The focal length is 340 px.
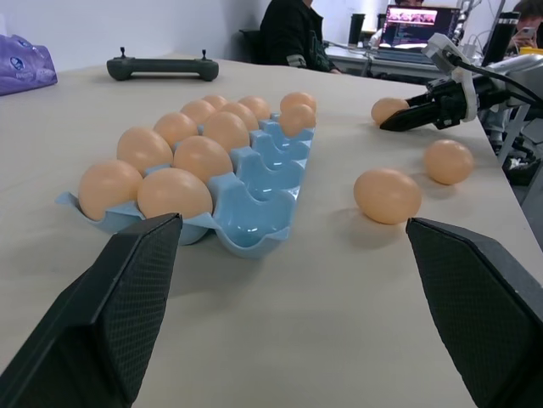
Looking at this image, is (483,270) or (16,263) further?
(16,263)

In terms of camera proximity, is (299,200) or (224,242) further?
(299,200)

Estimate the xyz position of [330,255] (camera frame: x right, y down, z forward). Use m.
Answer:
(0.037, 0.031, 0.210)

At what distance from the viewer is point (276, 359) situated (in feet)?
0.46

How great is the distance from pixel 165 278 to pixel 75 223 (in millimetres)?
169

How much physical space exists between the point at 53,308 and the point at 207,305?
0.11 m

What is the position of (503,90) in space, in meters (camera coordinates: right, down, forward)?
(0.283, -0.140, 0.402)

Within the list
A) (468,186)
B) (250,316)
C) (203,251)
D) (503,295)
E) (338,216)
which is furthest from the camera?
(468,186)

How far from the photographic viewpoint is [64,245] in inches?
7.99

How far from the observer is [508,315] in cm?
6.2

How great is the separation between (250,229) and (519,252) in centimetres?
18.6

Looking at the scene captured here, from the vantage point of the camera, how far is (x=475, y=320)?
0.07 m

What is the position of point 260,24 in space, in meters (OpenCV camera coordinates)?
(-0.043, -0.677, 1.237)

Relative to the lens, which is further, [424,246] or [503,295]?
[424,246]

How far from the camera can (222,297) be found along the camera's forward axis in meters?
0.17

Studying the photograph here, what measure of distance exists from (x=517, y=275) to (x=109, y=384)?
0.269ft

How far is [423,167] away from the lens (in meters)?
0.34

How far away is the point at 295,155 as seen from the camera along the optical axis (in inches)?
11.59

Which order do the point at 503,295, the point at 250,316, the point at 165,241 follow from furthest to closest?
1. the point at 250,316
2. the point at 165,241
3. the point at 503,295

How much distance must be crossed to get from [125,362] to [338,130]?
410mm

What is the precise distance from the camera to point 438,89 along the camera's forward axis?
416 mm

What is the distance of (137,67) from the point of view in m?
0.61

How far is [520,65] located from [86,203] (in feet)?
1.58
